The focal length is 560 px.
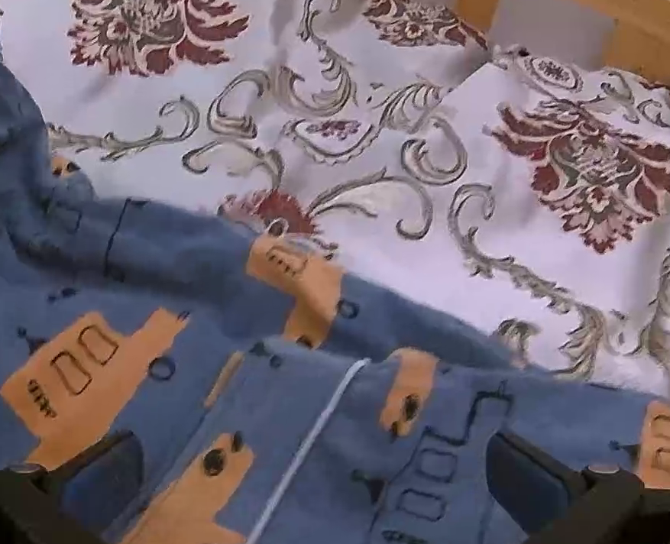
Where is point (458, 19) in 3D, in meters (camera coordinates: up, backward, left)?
(0.276, -0.573, -0.136)

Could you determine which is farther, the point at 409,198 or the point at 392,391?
the point at 409,198

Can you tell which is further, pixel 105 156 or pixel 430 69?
pixel 430 69

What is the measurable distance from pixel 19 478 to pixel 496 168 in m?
0.368

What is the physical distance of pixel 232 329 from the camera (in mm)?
229

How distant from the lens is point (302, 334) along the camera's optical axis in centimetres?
23.6

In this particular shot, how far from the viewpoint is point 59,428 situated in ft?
0.571

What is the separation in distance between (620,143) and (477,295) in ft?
0.750

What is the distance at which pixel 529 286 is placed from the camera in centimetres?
32.1

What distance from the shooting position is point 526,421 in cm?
20.9

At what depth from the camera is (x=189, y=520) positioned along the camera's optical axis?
155 millimetres

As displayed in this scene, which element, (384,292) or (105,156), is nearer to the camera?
(384,292)

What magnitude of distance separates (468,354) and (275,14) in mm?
361

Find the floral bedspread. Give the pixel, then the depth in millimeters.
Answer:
(577,140), 420 millimeters

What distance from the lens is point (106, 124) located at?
0.356 m

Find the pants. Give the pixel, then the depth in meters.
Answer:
(19, 263), 0.222 meters

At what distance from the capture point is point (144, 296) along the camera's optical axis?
230mm

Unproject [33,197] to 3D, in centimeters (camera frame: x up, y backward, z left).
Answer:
(3.5, -23.4, 13.7)

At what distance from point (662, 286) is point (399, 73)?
0.293 meters
